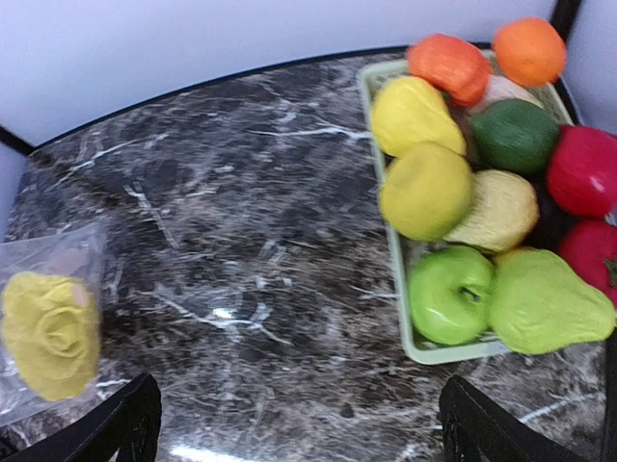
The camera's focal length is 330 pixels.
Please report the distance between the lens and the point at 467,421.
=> Close to 7.4 cm.
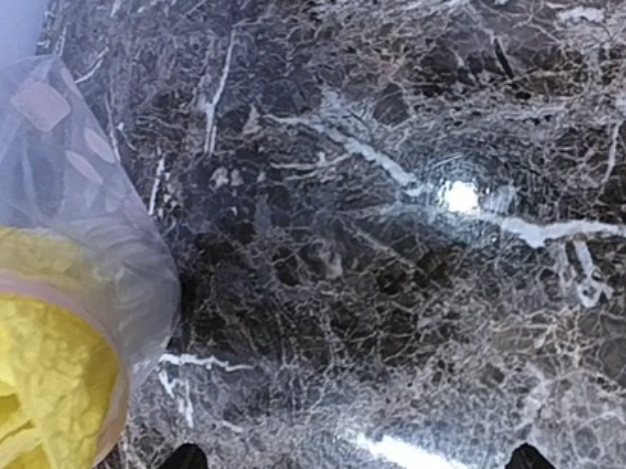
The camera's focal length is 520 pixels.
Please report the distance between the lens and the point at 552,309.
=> Close to 14.9 cm.
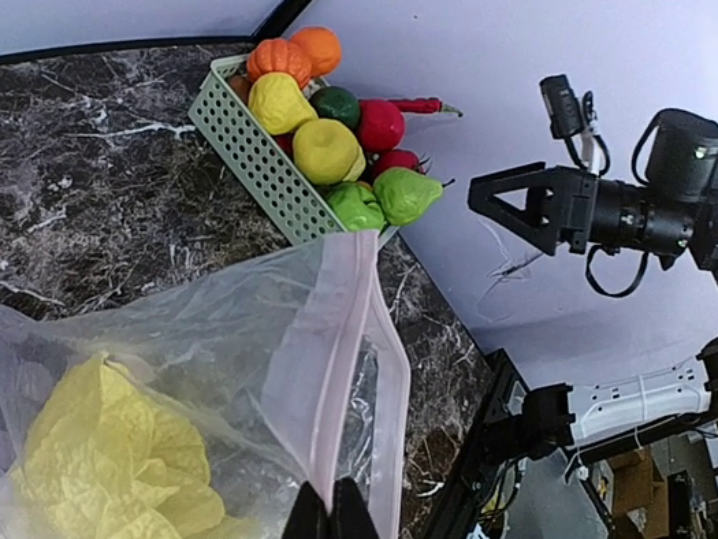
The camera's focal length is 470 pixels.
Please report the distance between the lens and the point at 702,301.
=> Close to 63.0 cm.
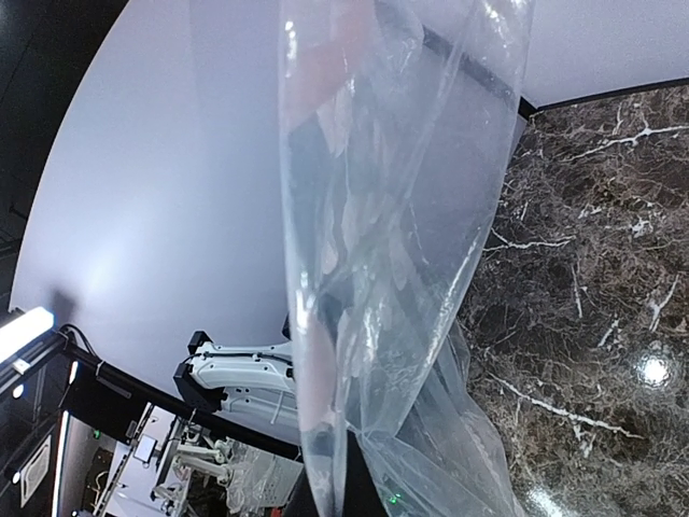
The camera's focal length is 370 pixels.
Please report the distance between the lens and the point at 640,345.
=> Close to 30.1 cm.
